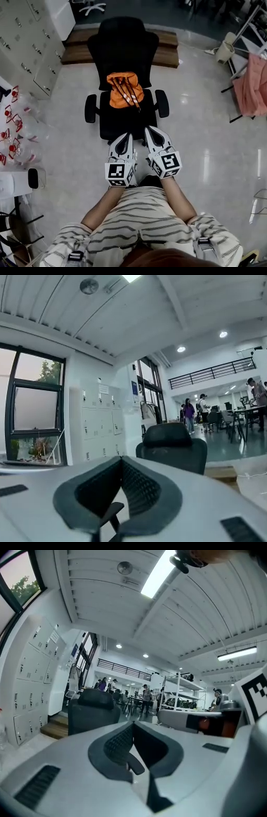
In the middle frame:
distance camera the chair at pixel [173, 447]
0.73 metres
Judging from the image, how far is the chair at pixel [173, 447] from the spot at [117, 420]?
1.30 metres
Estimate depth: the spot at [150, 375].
5.07 metres
